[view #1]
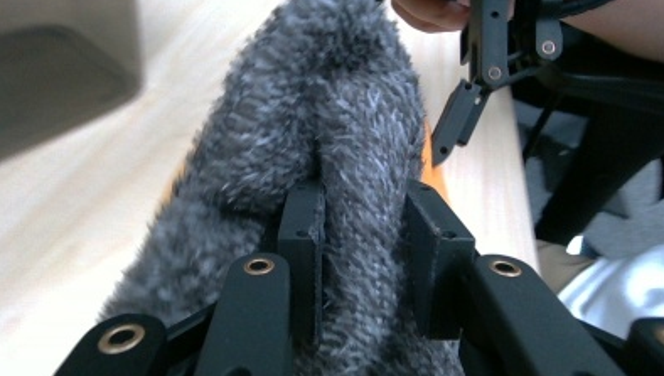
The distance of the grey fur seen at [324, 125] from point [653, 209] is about one hundred seventy-one centimetres.
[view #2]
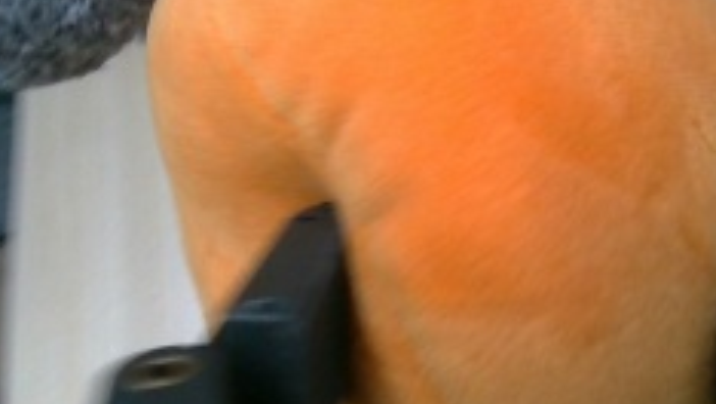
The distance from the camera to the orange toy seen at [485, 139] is seven centimetres.
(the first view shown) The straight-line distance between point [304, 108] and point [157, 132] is nineteen centimetres.
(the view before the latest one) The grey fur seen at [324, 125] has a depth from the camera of nine centimetres.
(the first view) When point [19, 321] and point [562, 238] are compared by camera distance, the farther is point [562, 238].
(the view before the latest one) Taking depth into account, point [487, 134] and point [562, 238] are twenty-nine centimetres apart.
